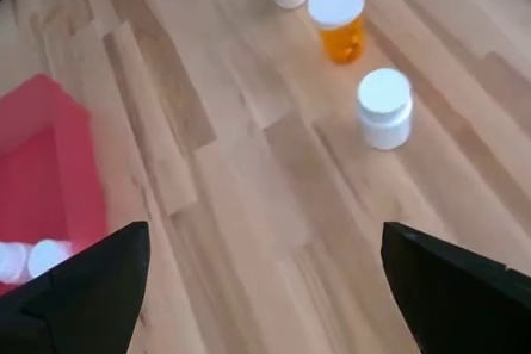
The range from the camera to the white bottle at x=386, y=101 is 271 millimetres.
The estimated width of the white bottle at x=386, y=101 is 38 millimetres.
